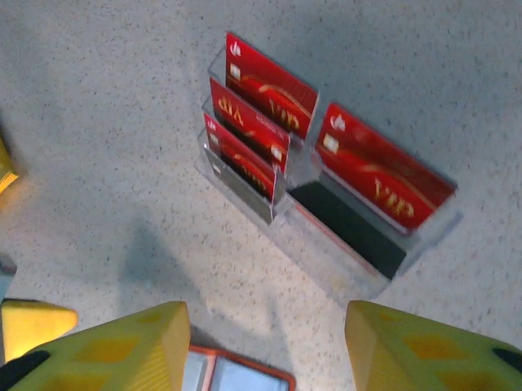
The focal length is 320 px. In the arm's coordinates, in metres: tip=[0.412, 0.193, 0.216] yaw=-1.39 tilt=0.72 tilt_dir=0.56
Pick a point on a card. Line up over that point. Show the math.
Card: pixel (256, 77)
Going straight down, the gripper lands at: (337, 279)
Offset right in the picture: about -0.039 m
Offset up in the picture: about 0.144 m
Picture right, in the arm's axes = (cos(yaw), sin(yaw)) = (cos(-1.39), sin(-1.39)) = (0.180, -0.984)
Picture up, in the arm's axes = (-sin(yaw), cos(yaw)) = (0.984, 0.180)
Move = offset right * picture right + offset up * picture up = -0.039 * (0.180, -0.984) + 0.144 * (0.984, 0.180) = (0.135, 0.064) m
New position = tip + move = (0.412, 0.193) + (0.135, 0.064) = (0.547, 0.257) m
Length of the move = sqrt(0.135^2 + 0.064^2) = 0.149 m
Lined up before the move (within 0.02 m)? 0.149 >= 0.02, so no
